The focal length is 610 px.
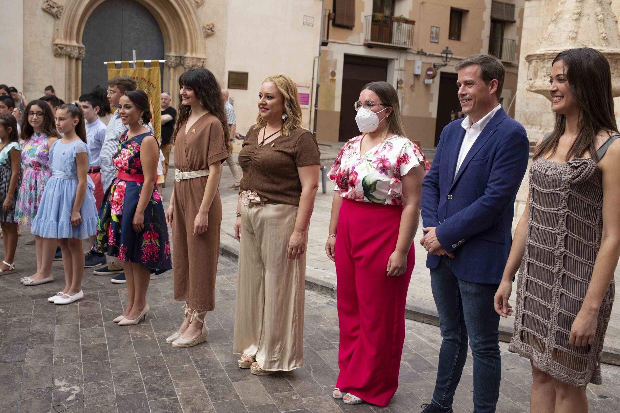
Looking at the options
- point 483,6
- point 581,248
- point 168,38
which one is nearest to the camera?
point 581,248

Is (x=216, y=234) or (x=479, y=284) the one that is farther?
(x=216, y=234)

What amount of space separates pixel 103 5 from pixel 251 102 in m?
5.31

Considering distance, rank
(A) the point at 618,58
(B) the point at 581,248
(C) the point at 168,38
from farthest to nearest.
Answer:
(C) the point at 168,38 → (A) the point at 618,58 → (B) the point at 581,248

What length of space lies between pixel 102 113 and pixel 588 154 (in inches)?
251

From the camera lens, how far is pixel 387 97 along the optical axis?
3.66 m

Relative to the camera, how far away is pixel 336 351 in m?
4.62

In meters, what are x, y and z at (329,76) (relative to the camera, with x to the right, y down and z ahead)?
(0.85, -5.53, 26.08)

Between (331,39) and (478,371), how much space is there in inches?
946

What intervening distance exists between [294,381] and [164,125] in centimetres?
750

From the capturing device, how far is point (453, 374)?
11.2 feet

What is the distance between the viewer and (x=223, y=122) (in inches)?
180

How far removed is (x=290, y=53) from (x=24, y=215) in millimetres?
15225

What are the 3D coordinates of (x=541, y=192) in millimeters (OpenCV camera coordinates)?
(1049, -65, 2768)

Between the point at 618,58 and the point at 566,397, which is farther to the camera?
the point at 618,58

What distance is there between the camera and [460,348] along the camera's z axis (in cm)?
343

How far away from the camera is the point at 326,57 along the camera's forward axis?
26.0 m

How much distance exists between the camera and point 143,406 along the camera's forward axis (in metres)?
3.62

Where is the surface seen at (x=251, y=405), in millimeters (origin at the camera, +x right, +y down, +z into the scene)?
(-353, 1204, 3693)

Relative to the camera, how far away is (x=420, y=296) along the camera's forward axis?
577 cm

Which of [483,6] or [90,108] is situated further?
[483,6]

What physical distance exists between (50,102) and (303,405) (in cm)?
567

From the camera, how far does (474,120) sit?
3205 mm
